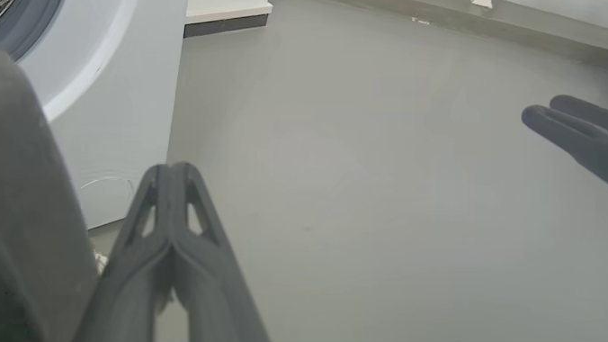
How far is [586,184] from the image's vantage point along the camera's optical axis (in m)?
1.193

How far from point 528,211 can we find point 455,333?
0.403m

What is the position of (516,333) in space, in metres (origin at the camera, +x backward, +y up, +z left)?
(-0.821, -0.261, -0.333)

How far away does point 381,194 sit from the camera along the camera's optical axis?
3.219ft

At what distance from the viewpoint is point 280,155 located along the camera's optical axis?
0.983 m

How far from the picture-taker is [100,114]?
51.8cm

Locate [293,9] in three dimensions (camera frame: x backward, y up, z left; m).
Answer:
(-1.576, 0.571, 0.038)

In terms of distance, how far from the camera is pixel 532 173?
1184 mm

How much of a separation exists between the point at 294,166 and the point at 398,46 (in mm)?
781

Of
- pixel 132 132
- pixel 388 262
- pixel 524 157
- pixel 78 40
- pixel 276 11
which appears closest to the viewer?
pixel 78 40

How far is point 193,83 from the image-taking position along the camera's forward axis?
109.0 centimetres

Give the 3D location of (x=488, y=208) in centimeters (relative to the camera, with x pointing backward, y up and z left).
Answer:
(-104.0, -7.6, -37.2)

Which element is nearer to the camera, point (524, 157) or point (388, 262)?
point (388, 262)

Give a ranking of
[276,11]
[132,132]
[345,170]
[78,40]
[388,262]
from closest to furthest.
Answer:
[78,40] < [132,132] < [388,262] < [345,170] < [276,11]

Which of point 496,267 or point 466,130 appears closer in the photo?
point 496,267

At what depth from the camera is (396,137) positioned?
1146mm

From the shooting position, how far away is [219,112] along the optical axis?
1035 mm

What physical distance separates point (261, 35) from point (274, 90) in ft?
0.983

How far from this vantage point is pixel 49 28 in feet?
1.387

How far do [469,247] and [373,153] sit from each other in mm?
275

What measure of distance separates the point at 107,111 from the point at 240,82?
2.127ft

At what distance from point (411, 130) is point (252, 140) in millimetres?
422

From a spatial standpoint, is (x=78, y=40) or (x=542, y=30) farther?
(x=542, y=30)
